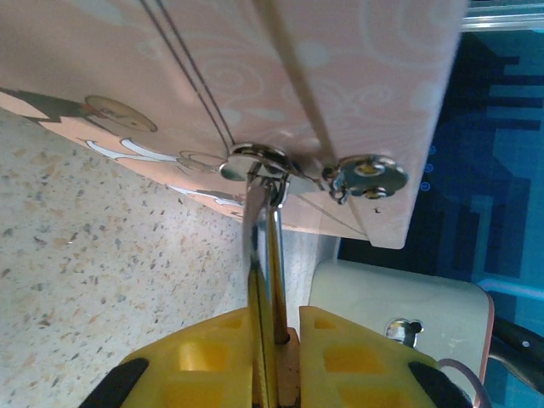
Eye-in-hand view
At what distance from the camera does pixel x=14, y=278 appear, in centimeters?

Approximately 8.9 centimeters.

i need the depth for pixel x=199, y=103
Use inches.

Approximately 2.4 inches.

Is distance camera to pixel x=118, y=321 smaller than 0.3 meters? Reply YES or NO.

YES.

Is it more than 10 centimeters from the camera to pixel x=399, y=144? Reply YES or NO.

NO.

